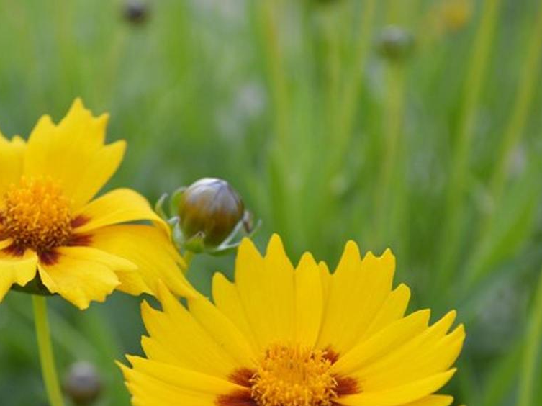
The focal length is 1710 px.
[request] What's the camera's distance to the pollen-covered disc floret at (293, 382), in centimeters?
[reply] 23.4
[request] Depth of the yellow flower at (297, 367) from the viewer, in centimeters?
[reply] 23.5
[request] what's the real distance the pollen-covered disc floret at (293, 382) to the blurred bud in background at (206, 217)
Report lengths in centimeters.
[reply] 3.0
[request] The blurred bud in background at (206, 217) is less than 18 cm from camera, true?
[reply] No
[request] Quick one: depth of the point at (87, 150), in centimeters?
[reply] 26.8
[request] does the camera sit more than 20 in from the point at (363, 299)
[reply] No
